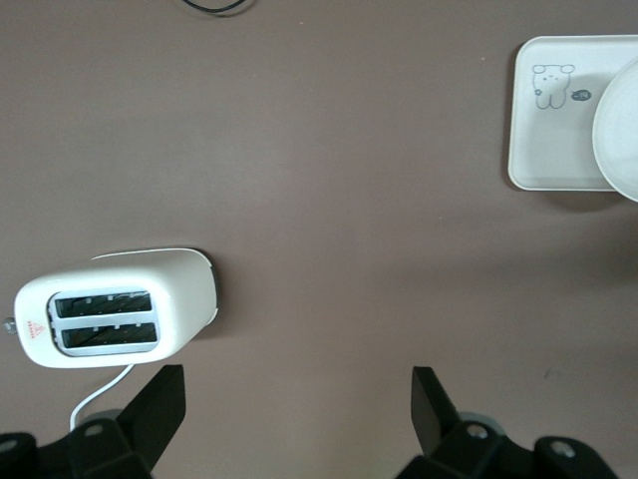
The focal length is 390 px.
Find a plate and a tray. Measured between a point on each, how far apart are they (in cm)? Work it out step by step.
Plate: at (614, 135), depth ≈ 57.5 cm
Tray: at (563, 74), depth ≈ 56.7 cm
Offset in the image plane ≈ 12.0 cm
Depth offset = 57.5 − 56.7 = 0.8 cm
Distance = √(offset in the image plane² + depth offset²) = √(12.0² + 0.8²) = 12.0 cm
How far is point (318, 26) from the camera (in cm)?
57.9
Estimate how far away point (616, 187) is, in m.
0.559
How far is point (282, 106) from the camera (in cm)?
59.8
